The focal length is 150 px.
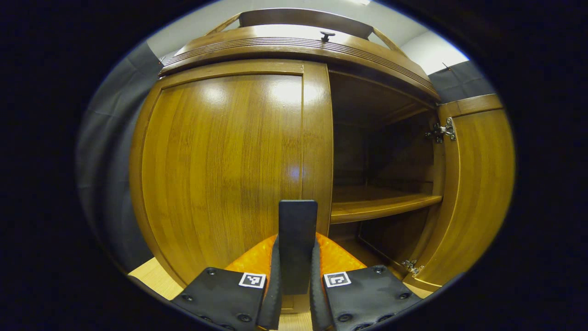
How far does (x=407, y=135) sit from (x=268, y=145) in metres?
0.36

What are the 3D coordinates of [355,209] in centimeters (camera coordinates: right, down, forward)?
(8.6, 6.6, 18.4)

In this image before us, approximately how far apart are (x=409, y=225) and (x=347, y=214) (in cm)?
26.7

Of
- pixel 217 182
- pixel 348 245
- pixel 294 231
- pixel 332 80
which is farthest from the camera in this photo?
pixel 348 245

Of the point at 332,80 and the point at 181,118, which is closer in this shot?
the point at 181,118

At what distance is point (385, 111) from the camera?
271 millimetres

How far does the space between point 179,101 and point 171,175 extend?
11.1 cm

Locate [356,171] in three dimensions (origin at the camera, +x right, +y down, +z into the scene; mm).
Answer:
(242, 14, 524)

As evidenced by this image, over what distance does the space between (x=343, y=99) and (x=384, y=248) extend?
49.5 centimetres

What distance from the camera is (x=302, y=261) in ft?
0.35

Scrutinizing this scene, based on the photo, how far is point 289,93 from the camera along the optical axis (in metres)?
0.15

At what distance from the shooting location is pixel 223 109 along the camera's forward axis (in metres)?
0.14

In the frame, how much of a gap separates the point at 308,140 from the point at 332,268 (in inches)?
5.39

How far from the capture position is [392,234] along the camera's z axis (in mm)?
318

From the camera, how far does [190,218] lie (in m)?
0.14

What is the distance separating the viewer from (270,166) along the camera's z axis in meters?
0.15

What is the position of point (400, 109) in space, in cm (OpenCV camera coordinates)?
(24.4, -15.0, 24.2)

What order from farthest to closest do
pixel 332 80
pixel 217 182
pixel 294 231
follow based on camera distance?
pixel 332 80, pixel 217 182, pixel 294 231

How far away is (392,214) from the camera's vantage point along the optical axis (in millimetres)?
173

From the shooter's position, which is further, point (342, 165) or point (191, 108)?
point (342, 165)

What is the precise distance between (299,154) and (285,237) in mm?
94

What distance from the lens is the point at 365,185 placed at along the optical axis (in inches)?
19.46

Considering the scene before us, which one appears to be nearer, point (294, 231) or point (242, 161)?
point (294, 231)
